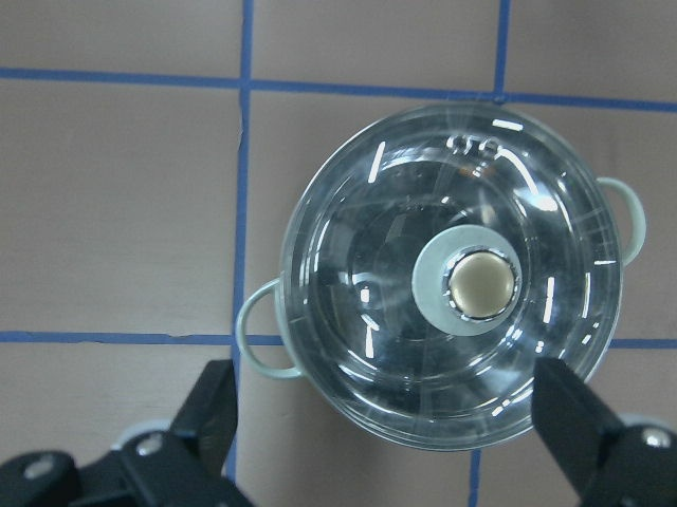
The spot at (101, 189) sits 459 mm from the camera.
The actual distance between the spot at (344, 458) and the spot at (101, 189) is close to 347 mm.
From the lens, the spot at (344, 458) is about 487 mm away.
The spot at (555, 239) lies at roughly 356 mm from the camera.
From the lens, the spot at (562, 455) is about 124 mm away.
